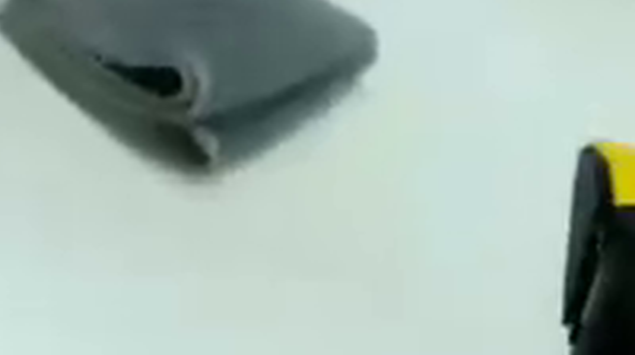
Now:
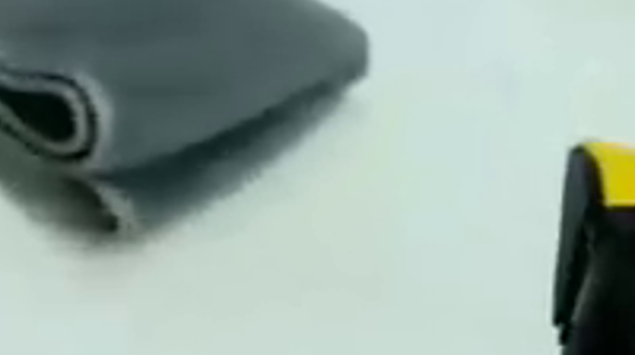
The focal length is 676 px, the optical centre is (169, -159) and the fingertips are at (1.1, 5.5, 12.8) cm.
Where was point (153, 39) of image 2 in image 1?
[225, 32]
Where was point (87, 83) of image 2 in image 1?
[192, 60]
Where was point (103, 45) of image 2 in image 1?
[185, 35]
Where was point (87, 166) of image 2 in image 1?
[190, 113]
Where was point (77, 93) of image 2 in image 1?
[185, 66]
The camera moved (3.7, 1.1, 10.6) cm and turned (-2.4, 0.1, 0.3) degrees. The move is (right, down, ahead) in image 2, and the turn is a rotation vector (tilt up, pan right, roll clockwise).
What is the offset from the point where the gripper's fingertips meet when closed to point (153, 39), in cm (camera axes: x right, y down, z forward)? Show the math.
In image 1: (225, 32)
Lens distortion: small
Corrected for the turn = (225, 32) rotated by (2.4, -0.1, -0.3) degrees = (224, 1)
Disparity in x = 224 - 153 = 71 px
Pixels from centre = 224 - 169 = 55 px
Depth = (focal length * move right - pixels from centre * move ahead) / disparity = (676 * 3.7 - 55 * 10.6) / 71 = (2501.2 - 583) / 71 = 1918.2 / 71 = 27.0 cm
Right of the camera ~ -0.6 cm
Down from the camera ~ 8.2 cm
Offset = (right, down, depth) - fingertips = (-0.6, 8.2, 27.0) - (1.1, 5.5, 12.8) = (-1.7, 2.7, 14.2) cm
Would closing now pinch that exact spot? no
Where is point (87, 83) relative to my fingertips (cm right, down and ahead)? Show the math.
In image 1: (192, 60)
Lens distortion: large, but it mostly cancels out here
Corrected for the turn = (192, 60) rotated by (2.4, -0.1, -0.3) degrees = (192, 29)
Disparity in x = 192 - 87 = 105 px
Pixels from centre = 192 - 169 = 23 px
Depth = (focal length * move right - pixels from centre * move ahead) / disparity = (676 * 3.7 - 23 * 10.6) / 105 = (2501.2 - 243.8) / 105 = 2257.4 / 105 = 21.5 cm
Right of the camera ~ -2.7 cm
Down from the camera ~ 8.1 cm
Offset = (right, down, depth) - fingertips = (-2.7, 8.1, 21.5) - (1.1, 5.5, 12.8) = (-3.8, 2.6, 8.7) cm
Would closing now pinch that exact spot? no
